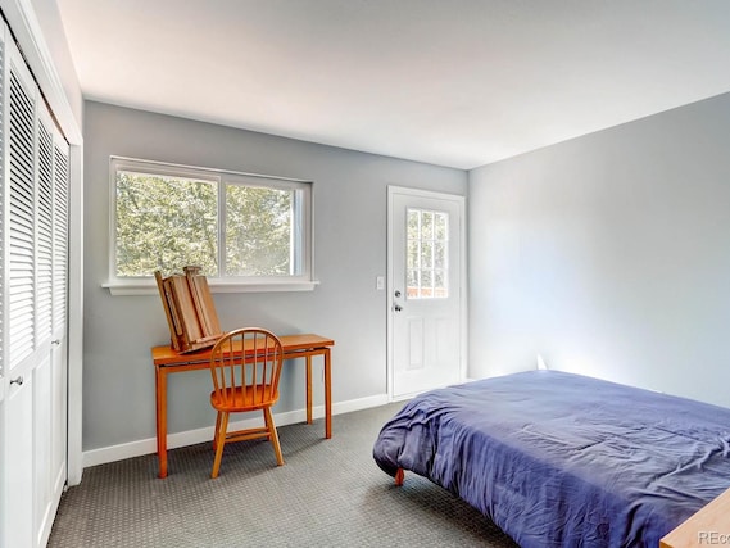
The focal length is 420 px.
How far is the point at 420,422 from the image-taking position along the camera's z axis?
2.24m

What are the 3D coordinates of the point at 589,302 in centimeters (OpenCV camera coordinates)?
(178, 22, 330)

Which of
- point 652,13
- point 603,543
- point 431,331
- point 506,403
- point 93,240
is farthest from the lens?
point 431,331

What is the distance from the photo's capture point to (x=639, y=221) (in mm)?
2982

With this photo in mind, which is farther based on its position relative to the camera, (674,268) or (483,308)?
(483,308)

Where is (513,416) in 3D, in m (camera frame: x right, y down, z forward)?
(0.72, 0.69, 2.02)

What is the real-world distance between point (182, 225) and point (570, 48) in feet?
8.56

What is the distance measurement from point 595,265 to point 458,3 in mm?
2336

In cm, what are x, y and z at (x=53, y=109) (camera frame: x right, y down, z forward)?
(-140, -74, 191)

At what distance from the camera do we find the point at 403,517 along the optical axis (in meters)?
2.10

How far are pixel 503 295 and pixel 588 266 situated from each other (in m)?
0.88

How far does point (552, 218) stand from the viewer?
3590 millimetres

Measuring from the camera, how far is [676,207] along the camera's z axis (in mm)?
2782

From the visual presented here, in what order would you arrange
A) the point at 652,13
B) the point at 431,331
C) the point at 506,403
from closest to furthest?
the point at 652,13, the point at 506,403, the point at 431,331

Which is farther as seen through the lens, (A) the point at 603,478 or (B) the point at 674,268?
(B) the point at 674,268

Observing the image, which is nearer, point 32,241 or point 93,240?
point 32,241

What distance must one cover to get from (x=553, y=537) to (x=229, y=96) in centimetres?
281

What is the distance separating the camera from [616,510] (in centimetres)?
138

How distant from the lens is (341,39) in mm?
2002

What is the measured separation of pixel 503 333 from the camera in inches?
159

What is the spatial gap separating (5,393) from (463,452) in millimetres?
1746

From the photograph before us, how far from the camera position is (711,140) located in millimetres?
2603

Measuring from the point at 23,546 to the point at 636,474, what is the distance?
7.07ft
